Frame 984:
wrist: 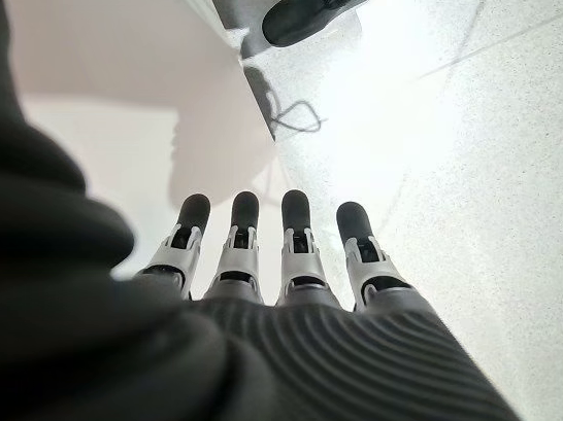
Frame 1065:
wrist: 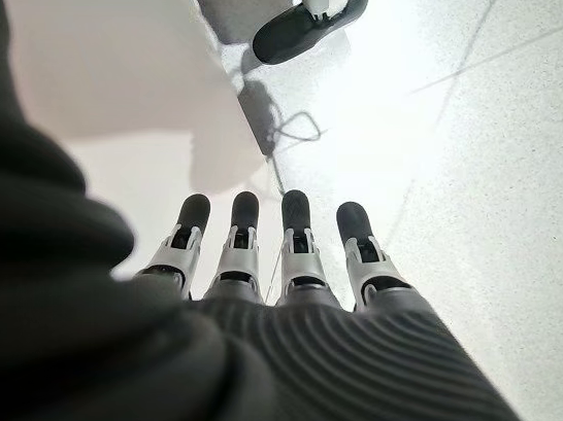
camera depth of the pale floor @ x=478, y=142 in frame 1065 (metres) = 0.521
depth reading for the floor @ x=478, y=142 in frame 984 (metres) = 0.524
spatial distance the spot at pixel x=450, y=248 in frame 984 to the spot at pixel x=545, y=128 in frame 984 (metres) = 0.229
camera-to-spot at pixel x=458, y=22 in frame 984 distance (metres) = 0.481
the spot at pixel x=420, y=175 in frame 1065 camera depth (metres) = 0.543
